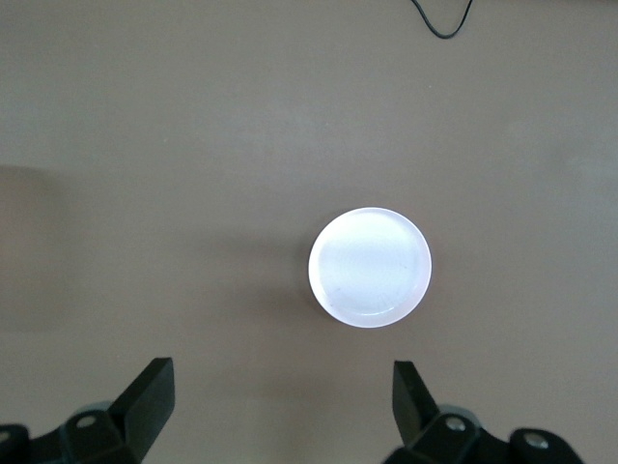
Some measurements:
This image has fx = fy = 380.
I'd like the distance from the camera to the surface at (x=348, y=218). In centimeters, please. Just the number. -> 56.1
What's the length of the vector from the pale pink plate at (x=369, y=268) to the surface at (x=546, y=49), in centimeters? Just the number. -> 41.2
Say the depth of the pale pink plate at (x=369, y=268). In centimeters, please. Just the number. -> 57.8
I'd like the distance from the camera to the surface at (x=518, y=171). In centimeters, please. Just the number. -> 56.5
